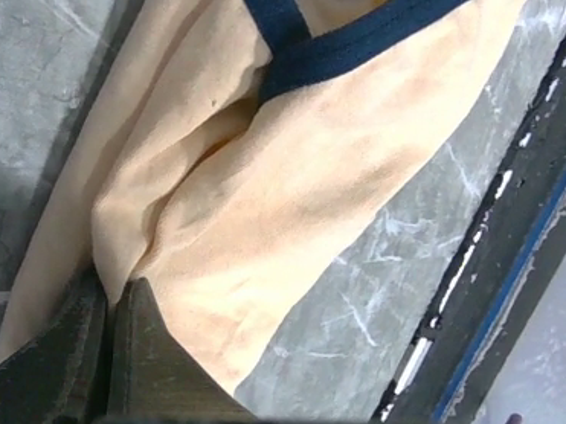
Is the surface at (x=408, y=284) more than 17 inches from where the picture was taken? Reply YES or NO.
NO
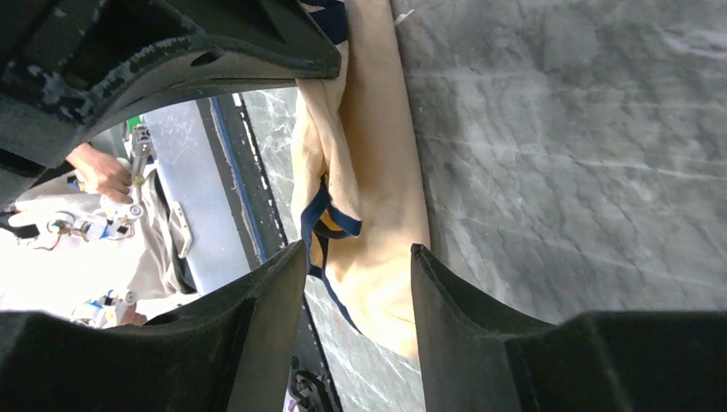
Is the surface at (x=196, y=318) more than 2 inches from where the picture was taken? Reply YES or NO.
YES
